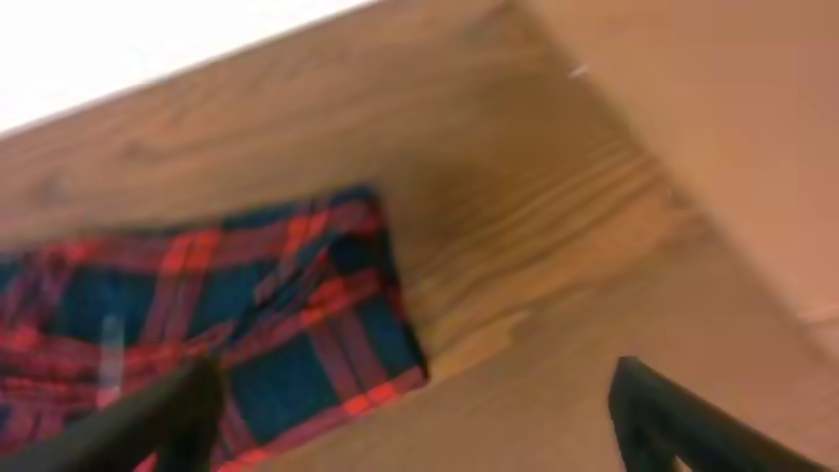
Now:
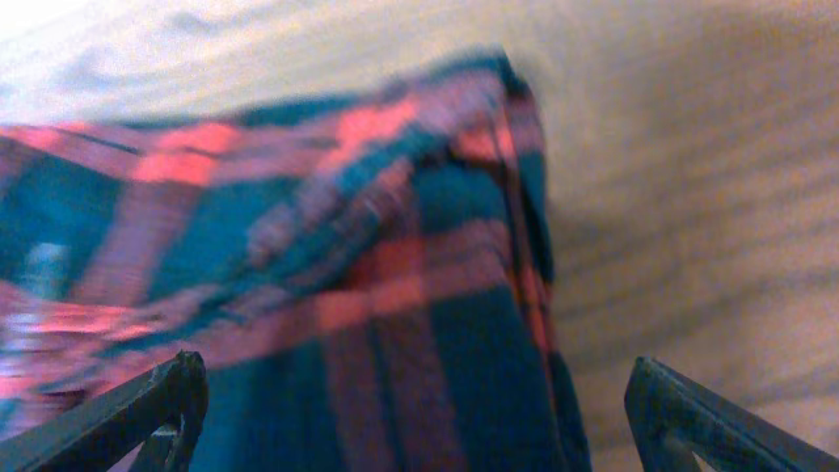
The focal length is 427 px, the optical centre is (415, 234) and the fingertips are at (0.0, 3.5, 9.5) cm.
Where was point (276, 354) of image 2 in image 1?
[284, 342]
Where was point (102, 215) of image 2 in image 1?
[146, 292]
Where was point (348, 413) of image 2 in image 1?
[326, 358]
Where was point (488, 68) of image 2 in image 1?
[362, 200]
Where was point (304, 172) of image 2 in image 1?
[273, 254]
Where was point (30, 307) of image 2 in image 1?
[113, 352]
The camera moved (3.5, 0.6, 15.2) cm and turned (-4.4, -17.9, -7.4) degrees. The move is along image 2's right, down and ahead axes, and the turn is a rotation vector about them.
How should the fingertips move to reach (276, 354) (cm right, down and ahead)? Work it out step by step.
Match in image 1: (284, 342)
Lens distortion: small
With the camera's turn undone = (284, 342) rotated by (4.4, 17.9, 7.4) degrees = (412, 295)
Parallax in x = 412 − 276 = 136 px
Pixels from centre = 412 − 415 = -3 px
Depth = (focal length × move right − pixels from centre × move ahead) ÷ parallax = (427 × 3.5 − (-3) × 15.2) ÷ 136 = (1494.5 − (-45.6)) ÷ 136 = 1540.1 ÷ 136 = 11.3 cm
Right of the camera = (x − centre x) × depth ÷ focal length = (276 − 415) × 11.3 ÷ 427 = -3.7 cm
Down from the camera = (y − centre y) × depth ÷ focal length = (354 − 234) × 11.3 ÷ 427 = 3.2 cm
From the fingertips = (right, down, depth) − fingertips = (-3.7, 3.2, 11.3) − (0.0, 3.5, 9.5) = (-3.7, -0.3, 1.8) cm
If I closed now, would that point be between the fingertips? no
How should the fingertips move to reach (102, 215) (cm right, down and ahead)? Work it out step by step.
Match in image 1: (146, 292)
Lens distortion: small
With the camera's turn undone = (146, 292) rotated by (4.4, 17.9, 7.4) degrees = (304, 231)
Parallax in x = 304 − 102 = 202 px
Pixels from centre = 304 − 415 = -111 px
Depth = (focal length × move right − pixels from centre × move ahead) ÷ parallax = (427 × 3.5 − (-111) × 15.2) ÷ 202 = (1494.5 − (-1687.2)) ÷ 202 = 3181.7 ÷ 202 = 15.8 cm
Right of the camera = (x − centre x) × depth ÷ focal length = (102 − 415) × 15.8 ÷ 427 = -11.6 cm
Down from the camera = (y − centre y) × depth ÷ focal length = (215 − 234) × 15.8 ÷ 427 = -0.7 cm
From the fingertips = (right, down, depth) − fingertips = (-11.6, -0.7, 15.8) − (0.0, 3.5, 9.5) = (-11.6, -4.2, 6.3) cm
If I closed now, would that point be between the fingertips? no
